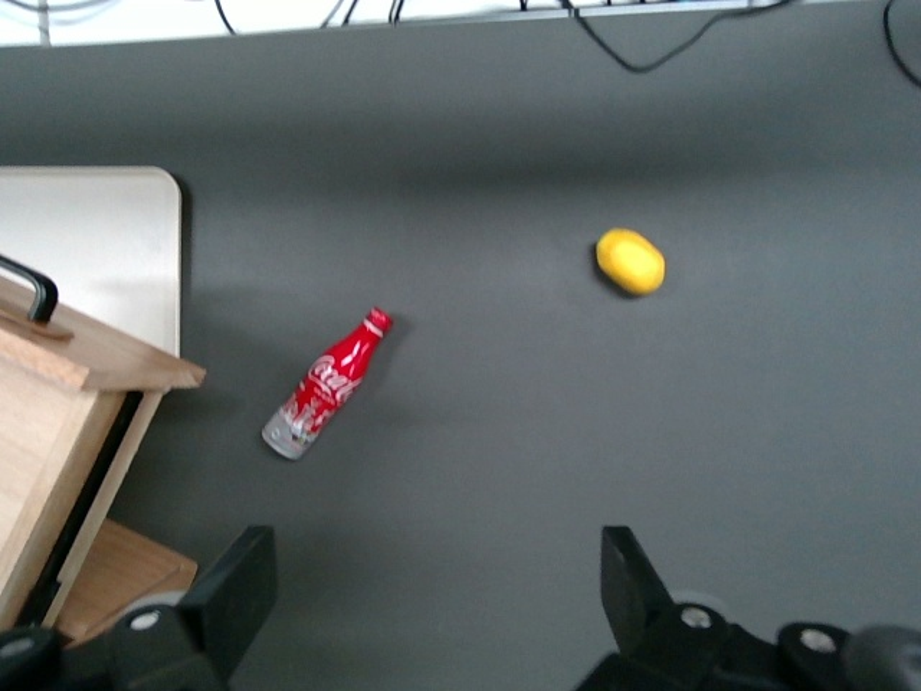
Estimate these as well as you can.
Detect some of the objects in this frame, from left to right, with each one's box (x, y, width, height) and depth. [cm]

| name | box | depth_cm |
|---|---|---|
| white board | [0, 167, 181, 189] | 66.3 |
| wooden box | [0, 278, 204, 353] | 38.8 |
| red Coca-Cola bottle | [262, 308, 131, 151] | 61.6 |
| yellow lemon | [596, 229, 69, 66] | 60.6 |

